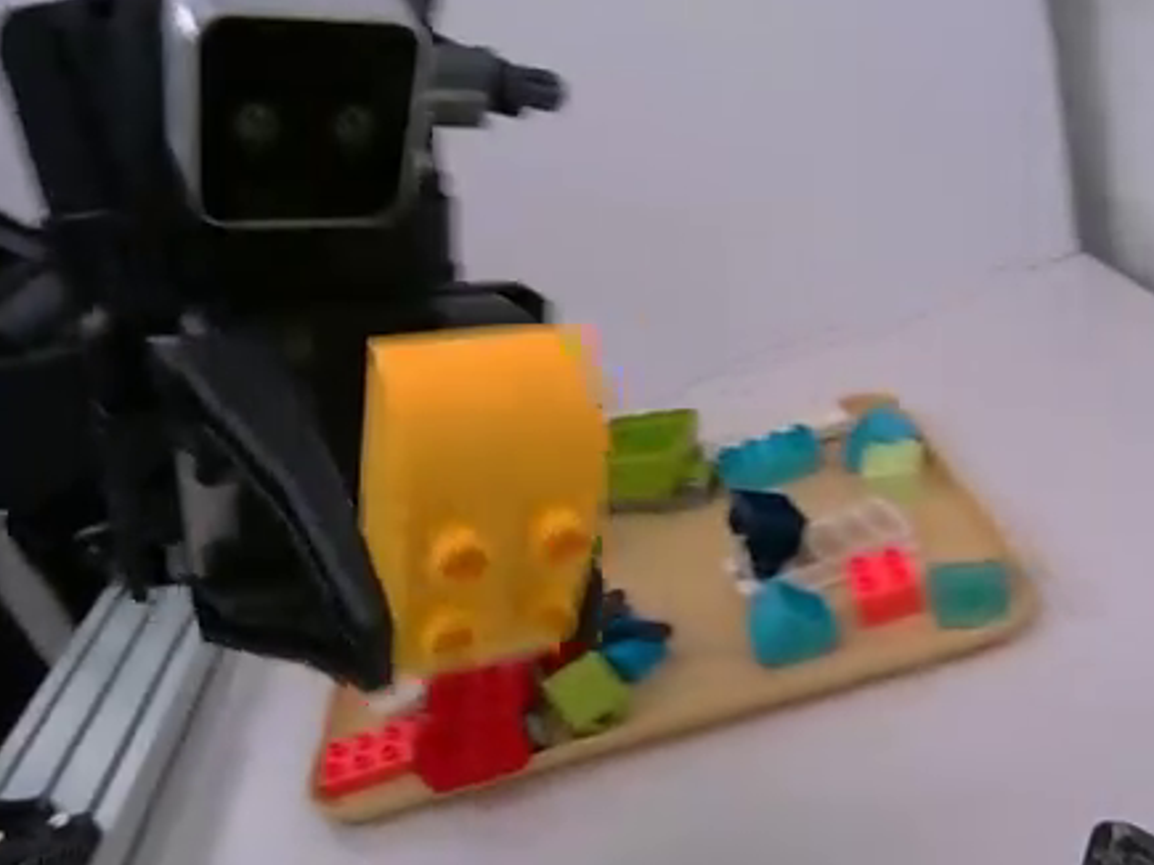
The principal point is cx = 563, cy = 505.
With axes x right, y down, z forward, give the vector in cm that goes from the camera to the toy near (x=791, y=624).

11.0, 5.7, 50.0

